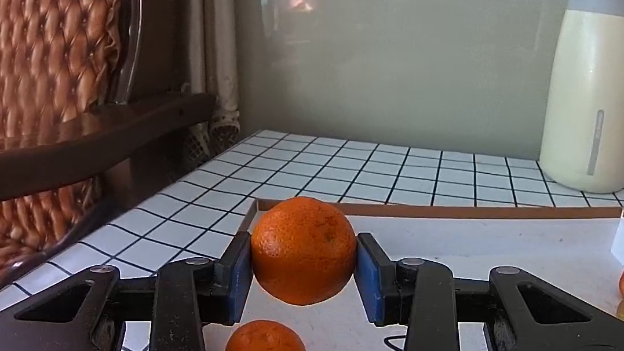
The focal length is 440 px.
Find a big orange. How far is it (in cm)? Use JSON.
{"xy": [303, 244], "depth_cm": 13.0}
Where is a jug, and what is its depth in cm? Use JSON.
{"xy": [599, 66], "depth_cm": 41.7}
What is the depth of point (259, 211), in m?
0.34
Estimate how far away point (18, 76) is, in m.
0.63
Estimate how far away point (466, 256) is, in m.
0.33
